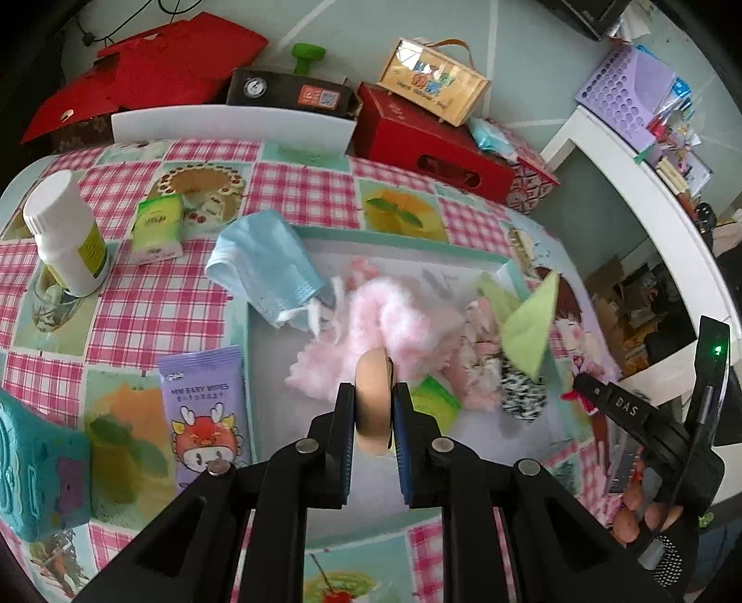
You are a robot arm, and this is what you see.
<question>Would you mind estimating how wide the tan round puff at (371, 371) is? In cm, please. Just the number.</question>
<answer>1.3</answer>
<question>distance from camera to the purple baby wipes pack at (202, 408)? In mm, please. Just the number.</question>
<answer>152</answer>
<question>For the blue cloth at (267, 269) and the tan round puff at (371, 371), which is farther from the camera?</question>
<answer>blue cloth</answer>
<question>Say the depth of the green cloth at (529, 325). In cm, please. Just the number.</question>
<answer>21.6</answer>
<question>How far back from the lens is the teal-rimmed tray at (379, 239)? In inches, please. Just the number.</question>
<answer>10.2</answer>
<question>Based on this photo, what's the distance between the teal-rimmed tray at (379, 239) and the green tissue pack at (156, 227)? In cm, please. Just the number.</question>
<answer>20.6</answer>
